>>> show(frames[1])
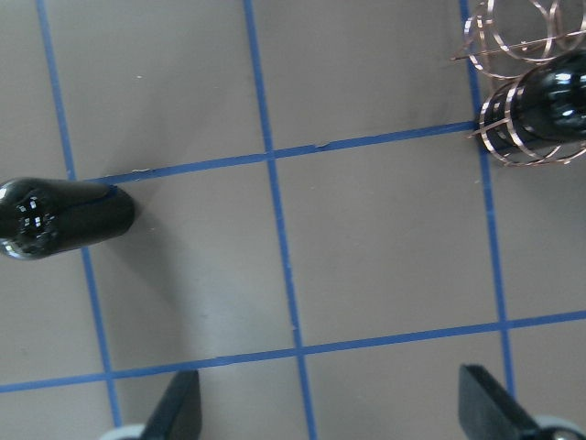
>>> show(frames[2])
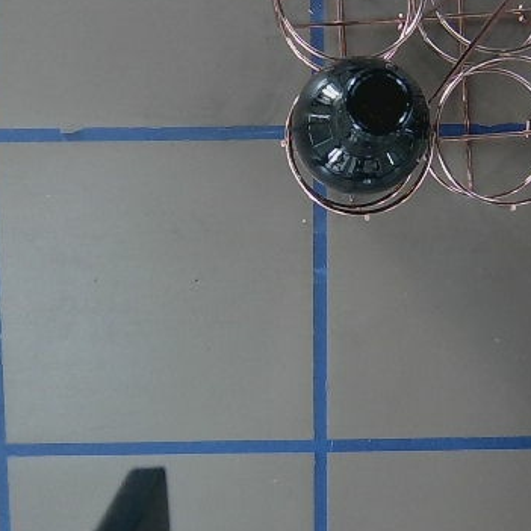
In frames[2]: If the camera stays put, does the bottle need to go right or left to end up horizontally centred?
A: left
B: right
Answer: A: left
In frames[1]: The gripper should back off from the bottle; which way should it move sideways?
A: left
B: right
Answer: B: right
